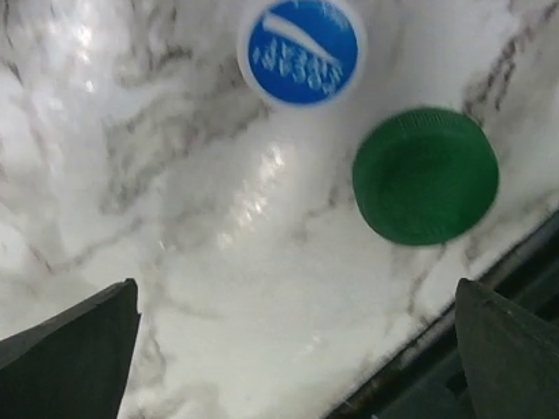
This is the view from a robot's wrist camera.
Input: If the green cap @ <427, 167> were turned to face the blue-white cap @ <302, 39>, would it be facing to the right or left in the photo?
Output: Left.
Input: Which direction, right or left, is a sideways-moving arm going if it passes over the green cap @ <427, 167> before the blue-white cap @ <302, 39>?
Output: Left.
